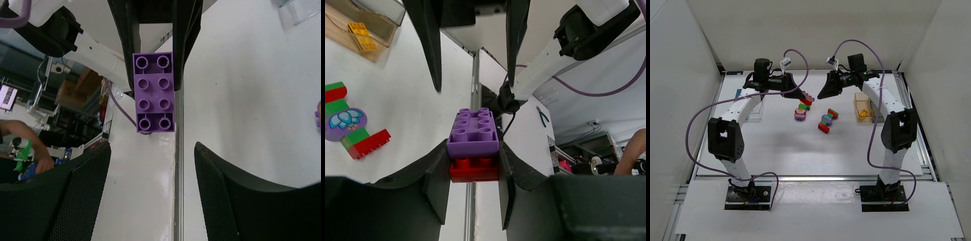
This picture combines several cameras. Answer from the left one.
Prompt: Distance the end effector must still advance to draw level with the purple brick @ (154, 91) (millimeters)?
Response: The purple brick @ (154, 91) is 39 mm ahead.

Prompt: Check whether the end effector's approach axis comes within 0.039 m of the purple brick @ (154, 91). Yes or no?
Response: Yes

